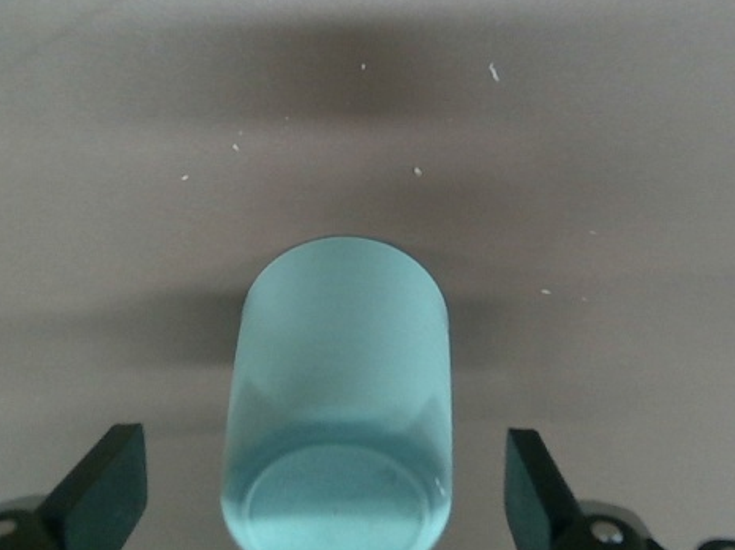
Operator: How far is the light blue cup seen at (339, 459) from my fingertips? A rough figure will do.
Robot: about 1 inch
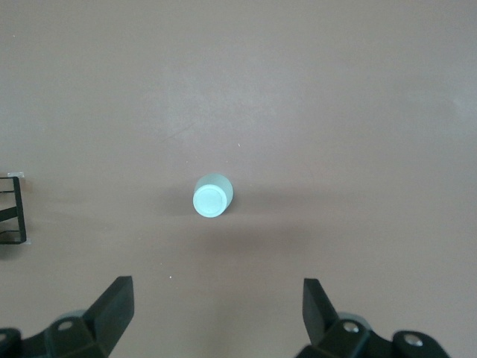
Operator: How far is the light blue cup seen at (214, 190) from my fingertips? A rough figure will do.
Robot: about 12 inches
